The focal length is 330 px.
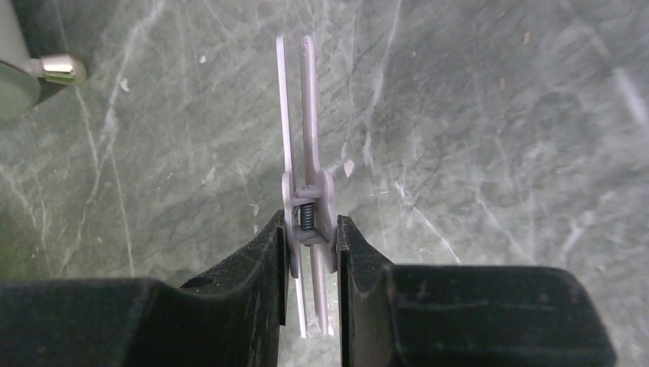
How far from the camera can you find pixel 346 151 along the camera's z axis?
0.726ft

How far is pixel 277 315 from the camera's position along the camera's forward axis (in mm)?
109

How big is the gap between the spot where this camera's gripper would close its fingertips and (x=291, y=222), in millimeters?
14

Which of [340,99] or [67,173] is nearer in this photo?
[340,99]

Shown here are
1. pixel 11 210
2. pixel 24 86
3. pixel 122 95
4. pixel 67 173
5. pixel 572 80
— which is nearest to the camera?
pixel 572 80

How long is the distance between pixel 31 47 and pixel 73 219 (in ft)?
0.508

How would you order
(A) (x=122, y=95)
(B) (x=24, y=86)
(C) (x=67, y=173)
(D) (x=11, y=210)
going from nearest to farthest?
(B) (x=24, y=86) < (A) (x=122, y=95) < (C) (x=67, y=173) < (D) (x=11, y=210)

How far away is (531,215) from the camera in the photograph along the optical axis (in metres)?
0.195

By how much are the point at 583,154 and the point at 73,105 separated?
14.93 inches

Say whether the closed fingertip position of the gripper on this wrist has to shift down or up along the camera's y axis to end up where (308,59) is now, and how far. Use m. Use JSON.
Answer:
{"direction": "up", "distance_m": 0.075}

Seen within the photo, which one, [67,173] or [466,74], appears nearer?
[466,74]

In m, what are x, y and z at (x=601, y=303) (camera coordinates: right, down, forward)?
(0.158, 0.071, 0.192)

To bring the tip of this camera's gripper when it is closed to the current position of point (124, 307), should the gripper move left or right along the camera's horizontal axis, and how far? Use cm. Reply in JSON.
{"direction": "left", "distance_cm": 1.6}

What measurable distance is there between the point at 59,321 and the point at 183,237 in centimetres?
25.8

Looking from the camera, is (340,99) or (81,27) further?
(81,27)

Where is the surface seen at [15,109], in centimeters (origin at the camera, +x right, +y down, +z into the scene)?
(-24.5, -5.6, 25.6)

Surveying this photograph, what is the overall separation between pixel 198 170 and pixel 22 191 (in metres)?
0.206

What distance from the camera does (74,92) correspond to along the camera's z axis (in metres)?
0.281

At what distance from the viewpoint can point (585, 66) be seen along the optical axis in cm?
17.7

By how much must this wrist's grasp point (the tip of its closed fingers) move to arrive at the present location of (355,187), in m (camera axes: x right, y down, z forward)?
(0.022, -0.015, 0.074)

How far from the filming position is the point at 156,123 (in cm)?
26.1

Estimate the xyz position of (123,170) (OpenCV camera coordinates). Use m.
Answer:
(-0.175, -0.009, 0.278)

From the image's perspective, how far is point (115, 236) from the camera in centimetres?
29.2

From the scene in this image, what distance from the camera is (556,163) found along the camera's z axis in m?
0.188

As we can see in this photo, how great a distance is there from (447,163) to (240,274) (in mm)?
157

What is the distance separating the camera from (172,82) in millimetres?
252

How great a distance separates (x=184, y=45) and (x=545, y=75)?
0.240 meters
